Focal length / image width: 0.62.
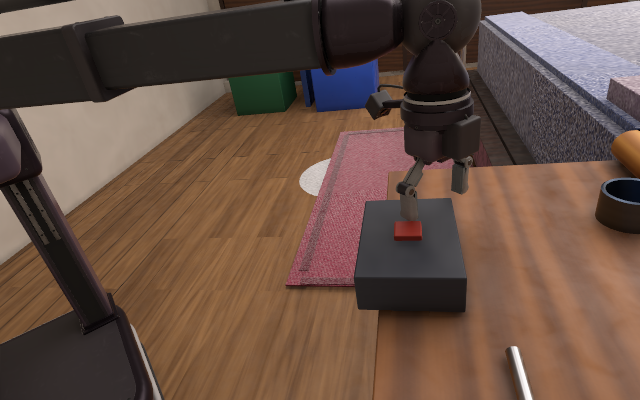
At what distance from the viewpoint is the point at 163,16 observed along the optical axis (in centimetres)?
355.4

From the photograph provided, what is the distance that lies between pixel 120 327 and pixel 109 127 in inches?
84.09

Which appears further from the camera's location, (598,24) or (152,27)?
(598,24)

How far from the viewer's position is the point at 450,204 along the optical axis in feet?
1.489

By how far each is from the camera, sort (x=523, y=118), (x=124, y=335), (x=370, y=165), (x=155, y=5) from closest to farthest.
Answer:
1. (x=124, y=335)
2. (x=523, y=118)
3. (x=370, y=165)
4. (x=155, y=5)

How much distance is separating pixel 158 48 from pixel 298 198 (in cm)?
184.0

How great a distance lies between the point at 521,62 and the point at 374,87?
1746 millimetres

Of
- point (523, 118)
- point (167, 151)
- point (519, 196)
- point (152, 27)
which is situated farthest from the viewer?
point (167, 151)

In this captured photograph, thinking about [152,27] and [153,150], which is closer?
[152,27]

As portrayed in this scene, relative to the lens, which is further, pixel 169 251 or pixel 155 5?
pixel 155 5

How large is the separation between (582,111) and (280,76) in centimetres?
282.5

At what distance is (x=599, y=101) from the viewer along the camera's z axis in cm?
107.3

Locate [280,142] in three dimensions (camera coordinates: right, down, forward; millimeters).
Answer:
(-298, -433, 3034)

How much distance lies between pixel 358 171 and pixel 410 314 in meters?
2.027

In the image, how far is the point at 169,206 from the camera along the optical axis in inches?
93.66

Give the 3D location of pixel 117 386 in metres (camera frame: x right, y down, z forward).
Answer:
(-0.493, 0.454, 0.980)

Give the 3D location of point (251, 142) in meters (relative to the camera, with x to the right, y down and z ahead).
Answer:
(-0.532, -0.446, 3.125)

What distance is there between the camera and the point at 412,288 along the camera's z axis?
36.6 cm

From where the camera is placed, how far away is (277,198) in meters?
2.270

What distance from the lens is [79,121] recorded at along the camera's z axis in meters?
2.610

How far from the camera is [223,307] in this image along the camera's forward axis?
5.126 ft

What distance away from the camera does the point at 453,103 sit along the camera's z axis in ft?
1.204

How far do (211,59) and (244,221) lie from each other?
1.751m
